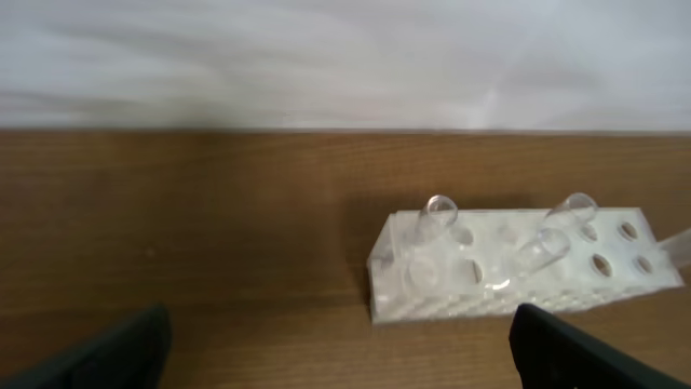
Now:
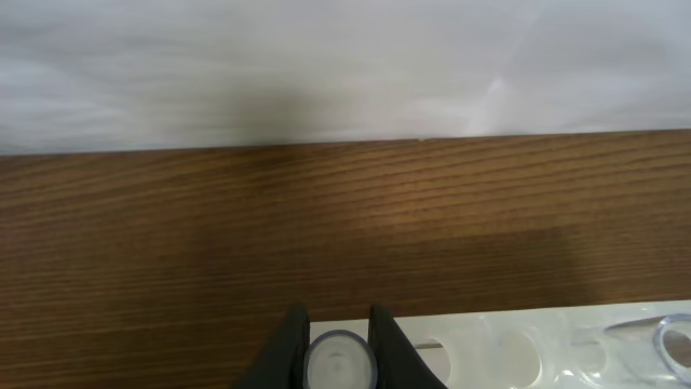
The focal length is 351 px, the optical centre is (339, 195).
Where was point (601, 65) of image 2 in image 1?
[559, 84]
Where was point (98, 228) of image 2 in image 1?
[216, 179]
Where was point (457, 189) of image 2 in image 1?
[462, 164]
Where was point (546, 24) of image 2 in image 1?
[525, 57]
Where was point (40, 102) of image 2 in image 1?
[183, 89]
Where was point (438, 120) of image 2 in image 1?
[450, 116]
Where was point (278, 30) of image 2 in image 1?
[359, 51]
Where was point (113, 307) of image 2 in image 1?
[236, 230]
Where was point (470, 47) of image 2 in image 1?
[477, 68]
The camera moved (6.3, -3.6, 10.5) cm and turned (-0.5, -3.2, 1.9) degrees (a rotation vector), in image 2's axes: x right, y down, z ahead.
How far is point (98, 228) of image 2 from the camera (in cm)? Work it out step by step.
Same point in image 1: (216, 179)
Lens distortion: small
With the camera's turn undone = (216, 179) rotated by (0.5, 3.2, -1.9) degrees = (237, 180)
Shift in x = 237 − 98 = 139 px
Pixels from centre = 237 − 339 = -102 px
Depth = (focal length × move right − pixels from centre × move ahead) ÷ shift = (351 × 6.3 − (-102) × 10.5) ÷ 139 = (2211.3 − (-1071)) ÷ 139 = 3282.3 ÷ 139 = 23.6 cm
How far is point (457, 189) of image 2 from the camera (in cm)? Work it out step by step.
Same point in image 1: (462, 164)
Lens distortion: small
With the camera's turn undone = (462, 164) rotated by (0.5, 3.2, -1.9) degrees = (483, 156)
Shift in y = 156 − 189 = -33 px
Pixels from centre = 156 − 195 = -39 px
Depth = (focal length × move down − pixels from centre × move ahead) ÷ shift = (351 × (-3.6) − (-39) × 10.5) ÷ (-33) = (-1263.6 − (-409.5)) ÷ (-33) = -854.1 ÷ (-33) = 25.9 cm
